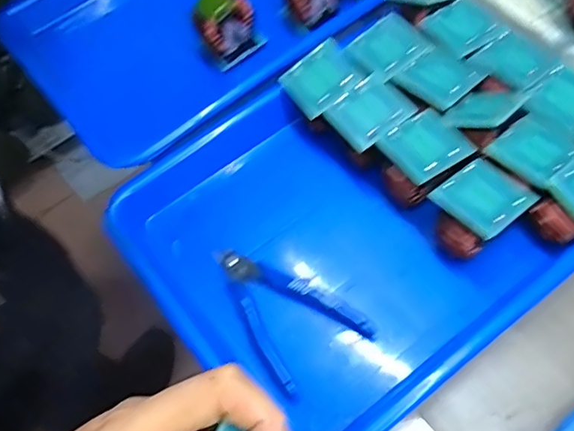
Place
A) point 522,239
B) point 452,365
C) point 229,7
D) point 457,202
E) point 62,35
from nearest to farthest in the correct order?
point 452,365, point 457,202, point 522,239, point 229,7, point 62,35

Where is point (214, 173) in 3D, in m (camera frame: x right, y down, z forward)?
(-0.056, -0.031, 0.421)

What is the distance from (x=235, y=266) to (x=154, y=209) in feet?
0.278

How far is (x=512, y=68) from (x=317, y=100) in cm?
13.7

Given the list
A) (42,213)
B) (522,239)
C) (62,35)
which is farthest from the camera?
(42,213)

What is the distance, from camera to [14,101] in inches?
51.80

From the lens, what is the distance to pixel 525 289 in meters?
0.307

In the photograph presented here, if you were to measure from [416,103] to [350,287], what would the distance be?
136 mm

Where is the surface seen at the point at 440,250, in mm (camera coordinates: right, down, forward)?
(107, 25, 360)

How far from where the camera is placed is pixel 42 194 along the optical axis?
1.445 m

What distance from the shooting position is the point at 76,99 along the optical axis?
23.63 inches

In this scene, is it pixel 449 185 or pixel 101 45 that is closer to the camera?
pixel 449 185

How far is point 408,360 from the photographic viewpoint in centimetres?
31.5

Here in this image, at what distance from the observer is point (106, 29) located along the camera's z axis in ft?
1.933

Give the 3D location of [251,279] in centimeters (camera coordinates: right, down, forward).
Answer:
(-2.4, 4.6, 36.4)

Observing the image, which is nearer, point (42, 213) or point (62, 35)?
point (62, 35)

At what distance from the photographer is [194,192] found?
0.413 meters

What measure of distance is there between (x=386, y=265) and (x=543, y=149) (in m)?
0.124

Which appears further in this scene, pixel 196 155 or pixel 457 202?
pixel 196 155

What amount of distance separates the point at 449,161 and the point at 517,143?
4.5cm

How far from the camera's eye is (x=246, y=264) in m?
0.368

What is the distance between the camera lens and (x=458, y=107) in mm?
367

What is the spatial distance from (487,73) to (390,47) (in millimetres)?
72
